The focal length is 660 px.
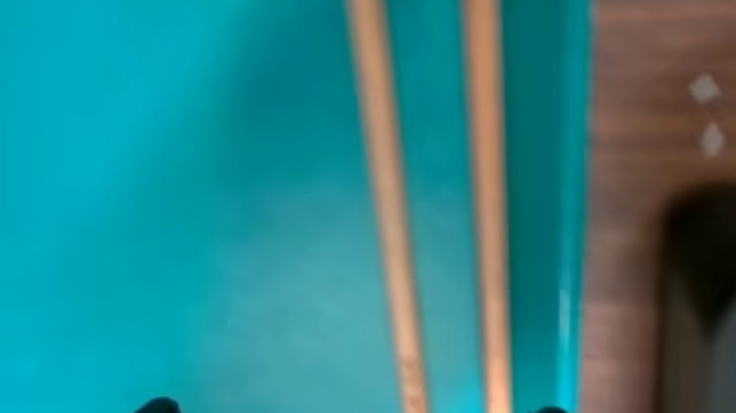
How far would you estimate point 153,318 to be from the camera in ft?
0.599

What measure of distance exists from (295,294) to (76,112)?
7.2 centimetres

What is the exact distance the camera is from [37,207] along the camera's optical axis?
168mm

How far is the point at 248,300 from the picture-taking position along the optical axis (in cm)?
18.0

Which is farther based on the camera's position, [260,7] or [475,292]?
[475,292]

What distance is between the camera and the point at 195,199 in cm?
16.7

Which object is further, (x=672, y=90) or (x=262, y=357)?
(x=262, y=357)

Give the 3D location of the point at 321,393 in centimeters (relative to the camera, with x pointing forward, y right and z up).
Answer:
(19.3, -1.4, -5.5)

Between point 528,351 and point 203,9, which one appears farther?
point 528,351

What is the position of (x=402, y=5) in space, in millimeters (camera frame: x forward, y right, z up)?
(146, 8, 45)

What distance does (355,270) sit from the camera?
17.5cm

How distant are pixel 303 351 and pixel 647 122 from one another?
109 mm

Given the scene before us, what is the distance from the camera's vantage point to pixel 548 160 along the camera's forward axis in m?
0.158

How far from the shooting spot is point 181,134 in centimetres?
15.9

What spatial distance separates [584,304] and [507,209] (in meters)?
0.040

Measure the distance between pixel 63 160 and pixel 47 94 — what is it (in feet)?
0.056

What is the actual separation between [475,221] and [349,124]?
0.134ft

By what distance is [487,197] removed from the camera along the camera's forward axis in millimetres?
163

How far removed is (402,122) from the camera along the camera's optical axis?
15.7cm

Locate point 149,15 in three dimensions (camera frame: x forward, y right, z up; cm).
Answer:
(14.7, -4.9, 4.3)

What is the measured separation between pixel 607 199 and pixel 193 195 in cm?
10.5
